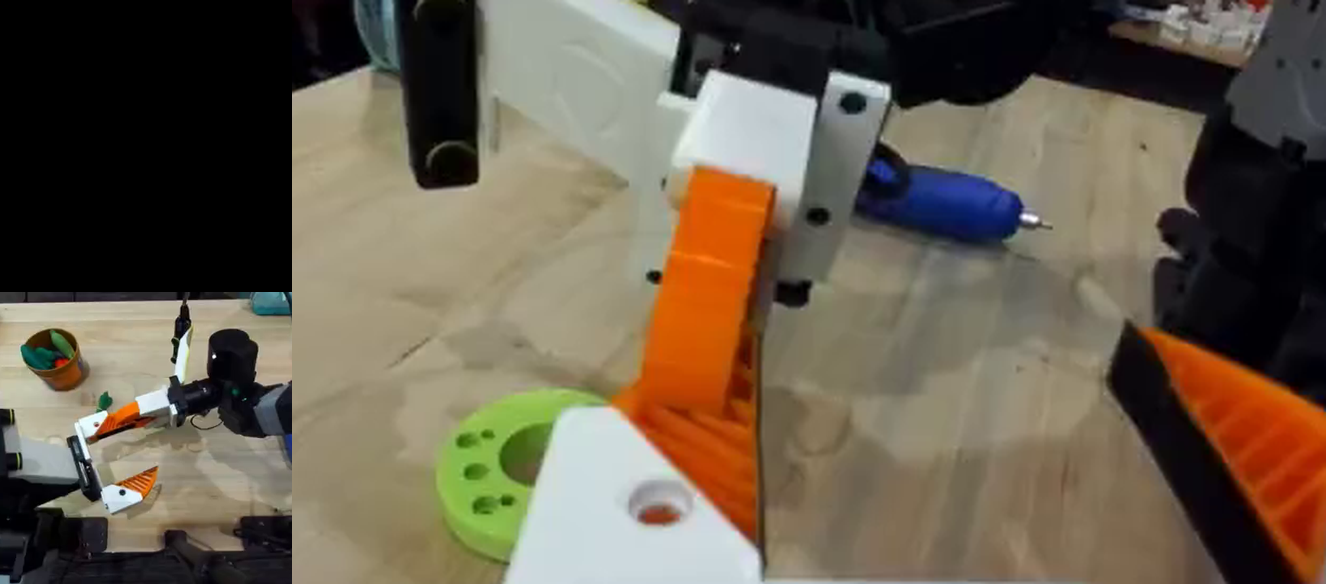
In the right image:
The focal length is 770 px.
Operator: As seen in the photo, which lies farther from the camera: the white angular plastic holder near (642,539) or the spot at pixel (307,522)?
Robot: the spot at pixel (307,522)
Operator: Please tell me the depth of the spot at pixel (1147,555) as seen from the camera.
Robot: 36.2 cm
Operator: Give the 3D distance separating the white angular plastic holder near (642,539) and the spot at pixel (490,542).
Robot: 23.1 cm
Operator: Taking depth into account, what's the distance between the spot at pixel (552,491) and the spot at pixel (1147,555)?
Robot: 33.2 cm
